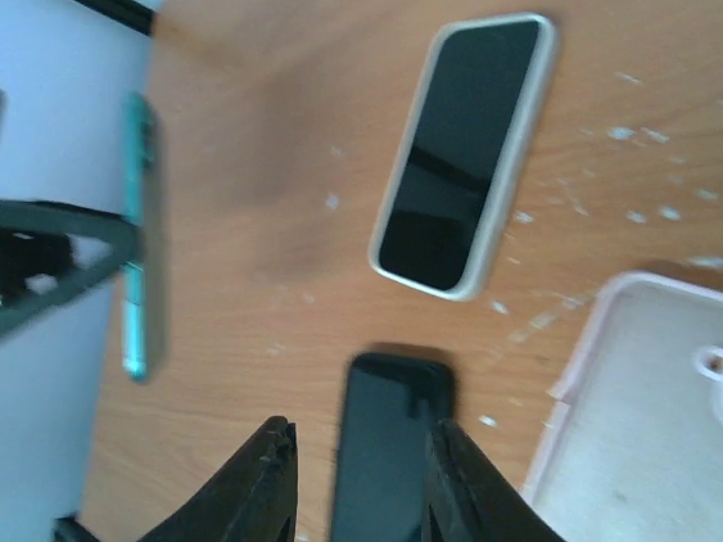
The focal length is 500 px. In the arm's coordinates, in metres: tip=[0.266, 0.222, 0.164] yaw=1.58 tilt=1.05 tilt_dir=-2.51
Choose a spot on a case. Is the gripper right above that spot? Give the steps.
Case: pixel (649, 473)
Where the gripper would land: (641, 425)
Error right in the picture ~ 0.000 m
Error up in the picture ~ -0.018 m
Picture right, in the arm's axes = (cos(yaw), sin(yaw)) = (cos(1.58), sin(1.58)) = (-0.009, 1.000)
Picture up, in the arm's axes = (-sin(yaw), cos(yaw)) = (-1.000, -0.009)
Move = error right * picture right + error up * picture up = 0.000 * (-0.009, 1.000) + (-0.018) * (-1.000, -0.009) = (0.018, 0.000) m
Goal = tip + move = (0.266, 0.222) + (0.018, 0.000) = (0.284, 0.222) m
Distance to move = sqrt(0.018**2 + 0.000**2) = 0.018 m
Lined up (within 0.02 m)? 0.018 < 0.02, so yes
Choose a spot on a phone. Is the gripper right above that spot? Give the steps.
Phone: pixel (447, 204)
Where the gripper would land: (641, 425)
Error right in the picture ~ -0.074 m
Error up in the picture ~ 0.113 m
Picture right, in the arm's axes = (cos(yaw), sin(yaw)) = (cos(1.58), sin(1.58)) = (-0.009, 1.000)
Picture up, in the arm's axes = (-sin(yaw), cos(yaw)) = (-1.000, -0.009)
Move = error right * picture right + error up * picture up = -0.074 * (-0.009, 1.000) + 0.113 * (-1.000, -0.009) = (-0.112, -0.075) m
Goal = tip + move = (0.266, 0.222) + (-0.112, -0.075) = (0.154, 0.147) m
Distance to move = sqrt((-0.112)**2 + (-0.075)**2) = 0.135 m
Lined up (within 0.02 m)? 0.135 >= 0.02, so no
